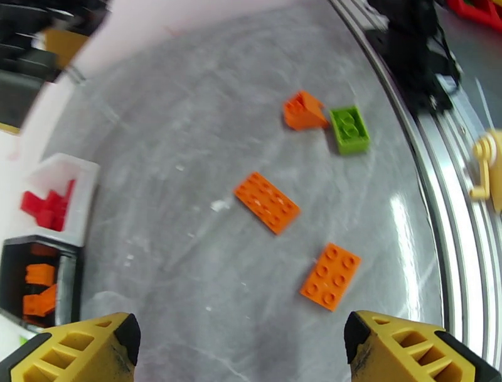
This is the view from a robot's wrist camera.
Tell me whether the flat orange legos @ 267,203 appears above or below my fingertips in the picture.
The flat orange legos @ 267,203 appears above the fingertips in the picture.
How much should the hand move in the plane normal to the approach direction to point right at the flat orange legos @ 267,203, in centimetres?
It's 2.0 cm to the right and 3.2 cm down.
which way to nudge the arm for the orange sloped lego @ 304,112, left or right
Going by the photo, right.
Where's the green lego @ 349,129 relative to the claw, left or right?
The green lego @ 349,129? right.
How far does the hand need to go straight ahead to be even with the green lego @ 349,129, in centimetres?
18.8 cm ahead.
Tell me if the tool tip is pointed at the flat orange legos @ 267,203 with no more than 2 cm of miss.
No.
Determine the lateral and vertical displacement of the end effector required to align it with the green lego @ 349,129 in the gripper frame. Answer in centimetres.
Aligning the claw with the green lego @ 349,129 in the end effector's frame takes 10.5 cm to the right and 3.5 cm up.
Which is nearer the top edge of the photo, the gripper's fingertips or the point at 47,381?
The gripper's fingertips are closer to the top edge than the point at 47,381.
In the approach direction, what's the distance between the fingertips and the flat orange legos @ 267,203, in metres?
0.159 m more.
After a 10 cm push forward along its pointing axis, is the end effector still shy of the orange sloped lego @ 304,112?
Yes.
